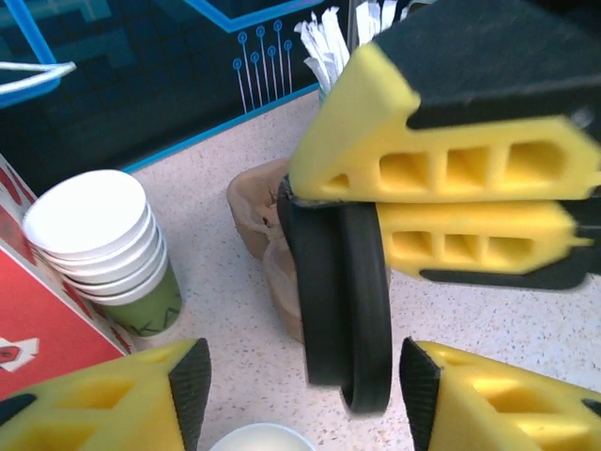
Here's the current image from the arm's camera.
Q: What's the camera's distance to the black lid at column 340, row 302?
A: 9.1 cm
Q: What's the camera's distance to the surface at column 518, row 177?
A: 7.2 cm
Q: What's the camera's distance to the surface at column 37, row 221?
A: 27.6 cm
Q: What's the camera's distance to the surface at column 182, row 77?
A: 58.5 cm
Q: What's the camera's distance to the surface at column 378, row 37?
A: 8.5 cm
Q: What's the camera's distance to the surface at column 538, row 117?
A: 6.0 cm
